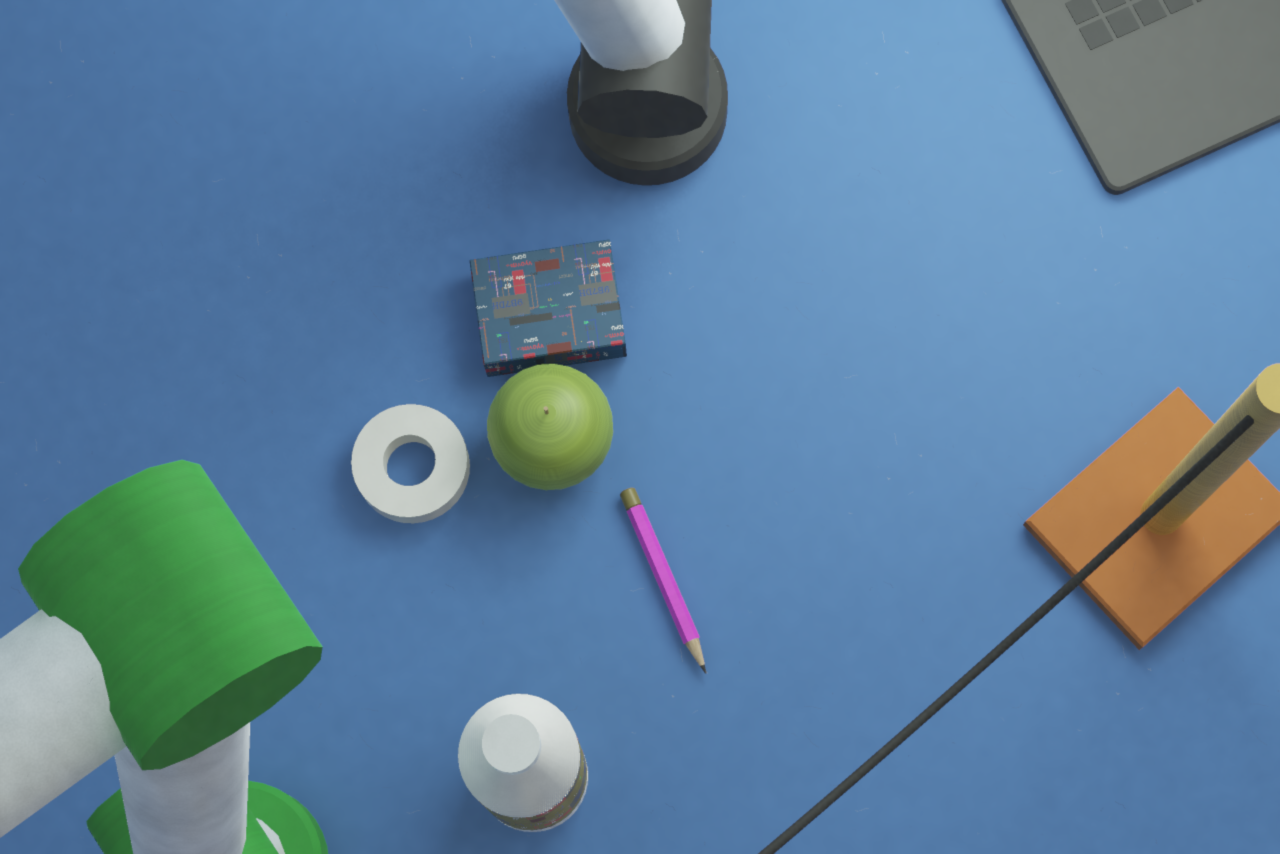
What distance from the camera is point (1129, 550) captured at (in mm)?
1384

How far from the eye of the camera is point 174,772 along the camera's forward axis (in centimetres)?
91.7

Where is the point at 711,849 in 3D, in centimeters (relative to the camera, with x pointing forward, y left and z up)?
(136.1, -4.2, -24.7)

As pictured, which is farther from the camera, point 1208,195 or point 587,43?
point 1208,195

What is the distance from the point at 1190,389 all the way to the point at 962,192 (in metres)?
0.186

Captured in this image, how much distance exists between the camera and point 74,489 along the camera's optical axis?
1.421 m

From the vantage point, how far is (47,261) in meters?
1.457

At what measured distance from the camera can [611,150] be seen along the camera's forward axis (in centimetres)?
143.0

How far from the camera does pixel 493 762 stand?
1.199 meters

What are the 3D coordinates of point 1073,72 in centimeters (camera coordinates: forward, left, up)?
(146.1, -27.2, 22.3)

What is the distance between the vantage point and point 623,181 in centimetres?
145.7

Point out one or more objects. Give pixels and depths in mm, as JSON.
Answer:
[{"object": "bottle", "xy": [523, 762], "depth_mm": 1199}, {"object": "box", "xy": [548, 307], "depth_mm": 1412}]

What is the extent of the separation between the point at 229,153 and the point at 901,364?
443 mm

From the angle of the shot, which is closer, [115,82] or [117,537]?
[117,537]

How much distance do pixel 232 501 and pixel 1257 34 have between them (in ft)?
2.305

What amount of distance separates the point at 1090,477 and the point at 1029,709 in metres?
0.144

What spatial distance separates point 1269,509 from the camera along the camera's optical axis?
1388 mm

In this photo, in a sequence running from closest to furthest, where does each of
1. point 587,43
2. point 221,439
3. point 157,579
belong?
point 157,579, point 587,43, point 221,439
